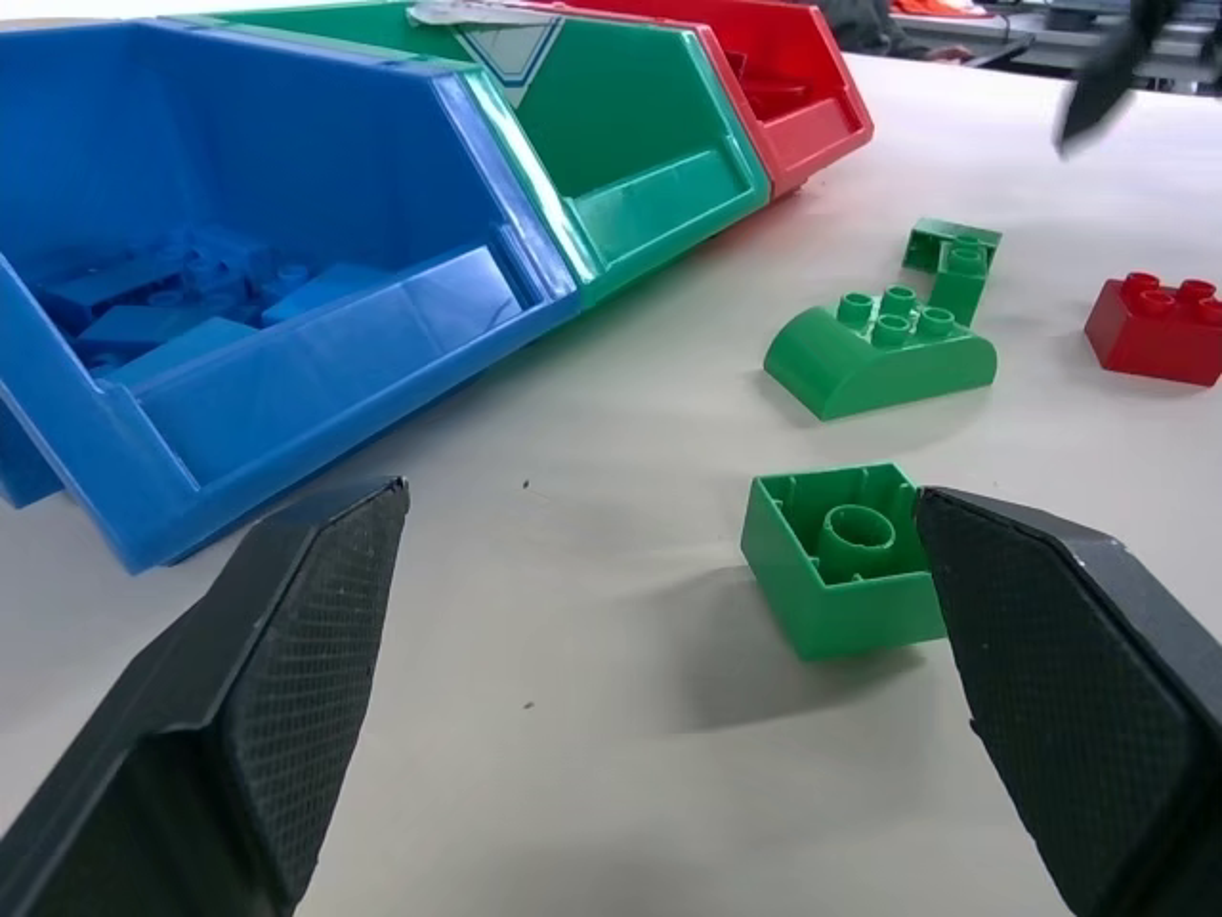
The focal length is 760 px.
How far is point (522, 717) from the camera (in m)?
0.127
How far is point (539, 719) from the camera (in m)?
0.127
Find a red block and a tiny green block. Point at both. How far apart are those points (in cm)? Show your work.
Red block: at (1148, 329), depth ≈ 22.2 cm
Tiny green block: at (833, 553), depth ≈ 13.4 cm
Gap across the image ≈ 13.4 cm
Depth gap = 22.2 − 13.4 = 8.8 cm
Distance = √(gap across the image² + depth gap²) = √(13.4² + 8.8²) = 16.0 cm
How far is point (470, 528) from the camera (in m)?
0.164
